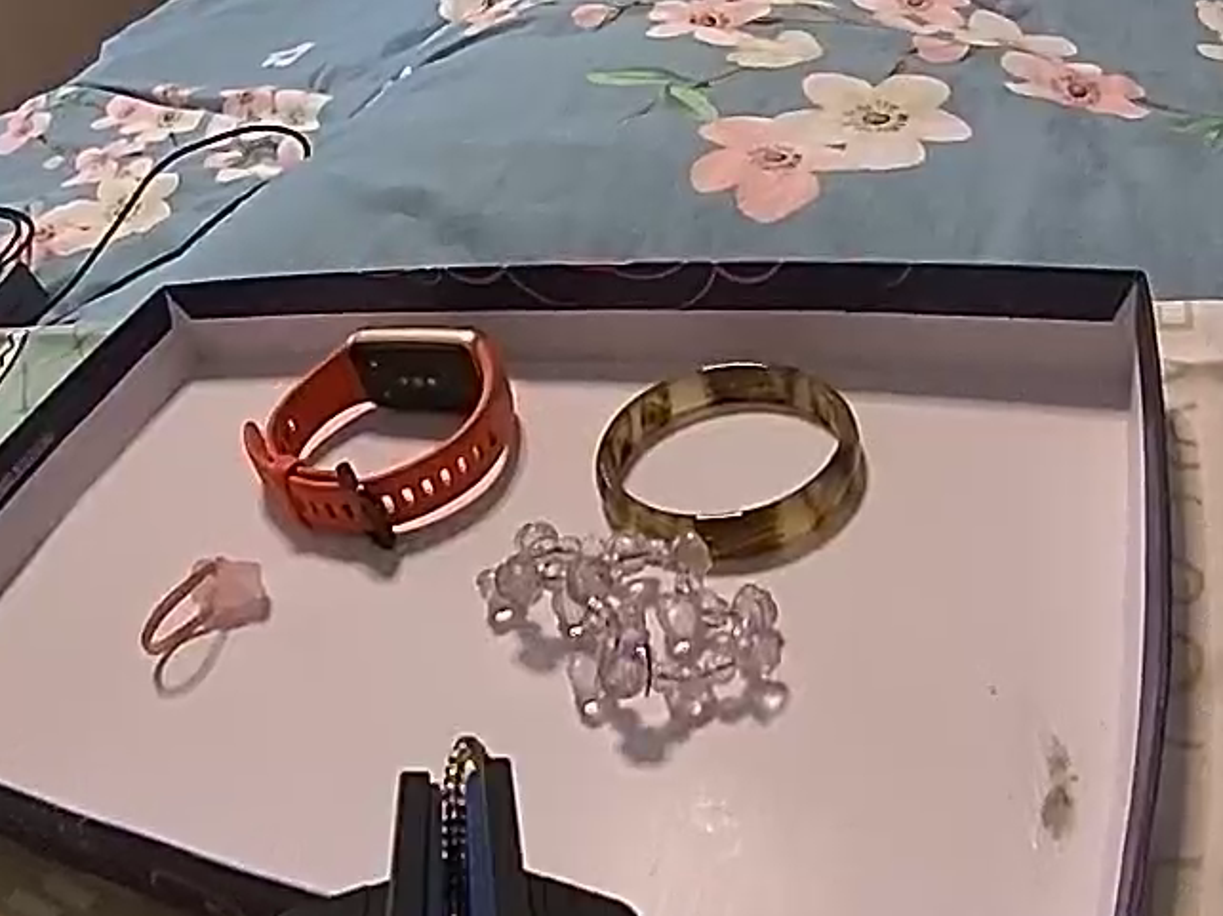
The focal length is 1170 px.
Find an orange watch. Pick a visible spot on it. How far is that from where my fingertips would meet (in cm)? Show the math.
Where the fingertips would meet: at (450, 841), depth ≈ 12.9 cm
Orange watch: at (387, 364), depth ≈ 31.7 cm
Ahead = object depth - fingertip depth = 31.7 - 12.9 = 18.8 cm
Right of the fingertips ≈ -1.5 cm
Down from the fingertips ≈ -7.8 cm
Distance = √(ahead² + right² + down²) = √(18.8² + (-1.5)² + (-7.8)²) = 20.4 cm
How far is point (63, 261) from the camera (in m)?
0.805
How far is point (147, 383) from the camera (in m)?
0.373
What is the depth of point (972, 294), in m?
0.254
